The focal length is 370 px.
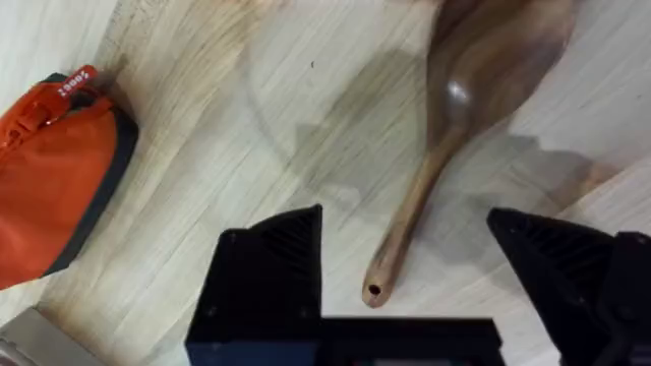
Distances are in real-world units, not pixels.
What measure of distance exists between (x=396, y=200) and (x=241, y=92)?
0.136 meters

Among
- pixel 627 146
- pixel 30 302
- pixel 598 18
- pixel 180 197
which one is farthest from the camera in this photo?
pixel 30 302

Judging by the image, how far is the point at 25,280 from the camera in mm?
356

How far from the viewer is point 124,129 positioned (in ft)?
0.951

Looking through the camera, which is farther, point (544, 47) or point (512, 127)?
point (512, 127)

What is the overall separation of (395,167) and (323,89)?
7.2 cm

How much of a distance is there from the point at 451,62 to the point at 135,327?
0.416m

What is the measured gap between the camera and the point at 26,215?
11.09 inches

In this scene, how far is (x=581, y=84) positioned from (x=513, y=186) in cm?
7.0

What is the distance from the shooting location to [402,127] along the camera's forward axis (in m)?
0.246

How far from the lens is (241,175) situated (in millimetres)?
295

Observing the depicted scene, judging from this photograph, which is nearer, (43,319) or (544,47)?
(544,47)

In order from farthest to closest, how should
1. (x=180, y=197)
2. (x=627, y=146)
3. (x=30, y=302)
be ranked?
(x=30, y=302) → (x=180, y=197) → (x=627, y=146)

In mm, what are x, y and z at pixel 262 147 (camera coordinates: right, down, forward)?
(-45, -29, 280)

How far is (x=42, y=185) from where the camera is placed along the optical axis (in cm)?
26.9

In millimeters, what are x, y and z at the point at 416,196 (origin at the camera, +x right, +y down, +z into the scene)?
(63, 7, 248)

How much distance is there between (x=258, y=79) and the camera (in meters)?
0.259

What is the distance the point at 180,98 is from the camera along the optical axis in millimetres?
281

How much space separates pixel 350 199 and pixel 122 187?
209mm

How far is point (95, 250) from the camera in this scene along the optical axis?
37.9cm

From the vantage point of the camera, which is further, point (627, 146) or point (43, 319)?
point (43, 319)

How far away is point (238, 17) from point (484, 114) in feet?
0.552

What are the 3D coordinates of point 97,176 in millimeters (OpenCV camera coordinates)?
(-179, -8, 294)
